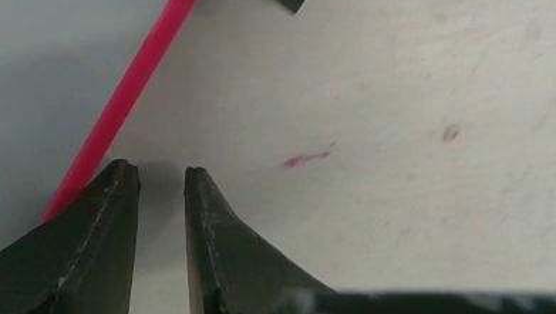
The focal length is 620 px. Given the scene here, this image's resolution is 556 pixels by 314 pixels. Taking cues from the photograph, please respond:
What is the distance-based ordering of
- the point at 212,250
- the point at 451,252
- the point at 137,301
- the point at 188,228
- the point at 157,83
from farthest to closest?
the point at 451,252, the point at 137,301, the point at 157,83, the point at 188,228, the point at 212,250

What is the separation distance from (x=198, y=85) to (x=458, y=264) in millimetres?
100

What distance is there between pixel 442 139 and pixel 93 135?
0.094 m

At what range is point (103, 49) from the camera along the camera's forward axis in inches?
5.34

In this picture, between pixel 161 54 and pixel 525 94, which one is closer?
pixel 161 54

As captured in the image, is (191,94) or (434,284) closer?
(191,94)

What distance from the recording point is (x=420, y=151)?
17.5 centimetres

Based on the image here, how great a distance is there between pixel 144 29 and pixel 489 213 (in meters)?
0.116

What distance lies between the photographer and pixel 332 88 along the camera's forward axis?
15.9cm

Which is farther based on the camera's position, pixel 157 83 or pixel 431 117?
pixel 431 117

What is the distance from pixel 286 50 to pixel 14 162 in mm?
71

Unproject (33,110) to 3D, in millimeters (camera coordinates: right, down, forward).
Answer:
(-57, -11, 136)

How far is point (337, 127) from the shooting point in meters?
0.164

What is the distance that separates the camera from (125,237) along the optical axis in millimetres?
127

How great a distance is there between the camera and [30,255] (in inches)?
3.39

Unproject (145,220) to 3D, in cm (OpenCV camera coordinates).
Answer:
(-3.4, 1.6, 15.7)

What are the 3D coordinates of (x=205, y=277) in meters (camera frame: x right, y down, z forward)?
(-0.010, 0.016, 0.085)

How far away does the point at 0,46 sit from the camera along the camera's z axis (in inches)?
5.03

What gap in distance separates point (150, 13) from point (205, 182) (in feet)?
0.136

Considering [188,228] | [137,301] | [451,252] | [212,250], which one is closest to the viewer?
[212,250]

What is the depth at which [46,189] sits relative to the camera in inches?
5.70

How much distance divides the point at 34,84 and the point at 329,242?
91 mm

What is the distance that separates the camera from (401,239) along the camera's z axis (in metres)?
0.186
